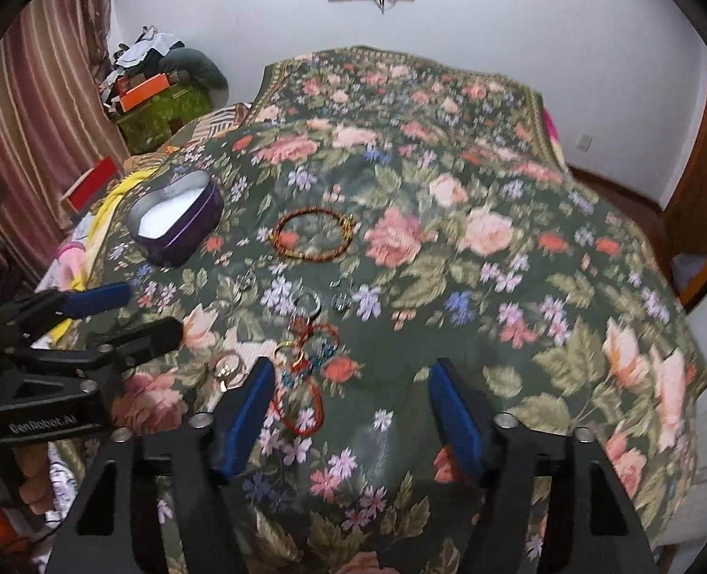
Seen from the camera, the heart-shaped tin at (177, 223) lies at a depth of 200 millimeters.
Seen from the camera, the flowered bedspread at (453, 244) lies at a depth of 190 millimeters.
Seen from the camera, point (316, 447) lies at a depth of 124 millimeters.
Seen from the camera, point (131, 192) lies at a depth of 316 millimeters.
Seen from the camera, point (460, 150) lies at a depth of 271 millimeters.
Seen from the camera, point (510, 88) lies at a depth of 553 millimeters.
